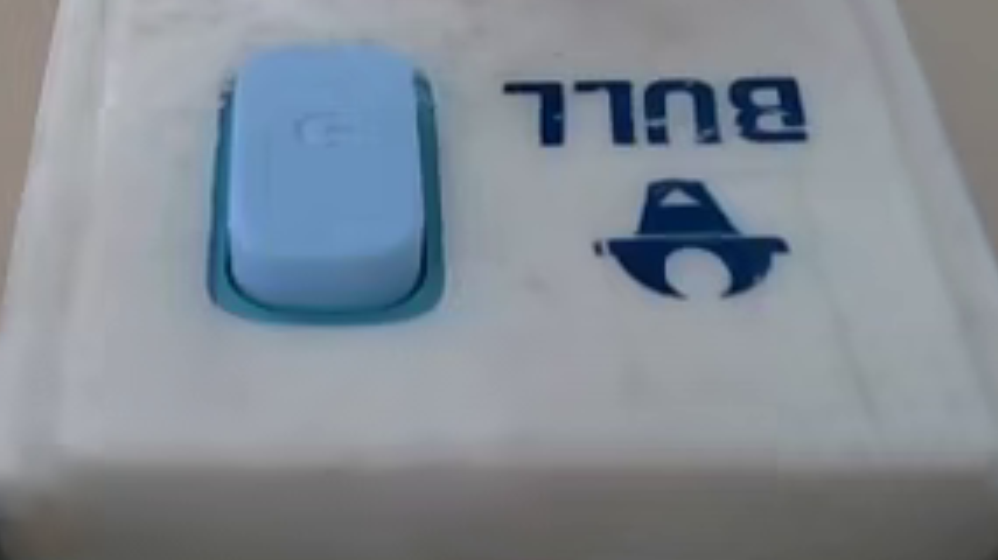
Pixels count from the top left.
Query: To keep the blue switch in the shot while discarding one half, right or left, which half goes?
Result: right
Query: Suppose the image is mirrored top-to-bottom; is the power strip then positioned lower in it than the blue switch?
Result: no
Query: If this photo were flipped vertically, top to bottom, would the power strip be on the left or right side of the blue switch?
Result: right
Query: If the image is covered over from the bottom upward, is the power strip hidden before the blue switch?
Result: yes
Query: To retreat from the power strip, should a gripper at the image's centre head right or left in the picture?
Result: left
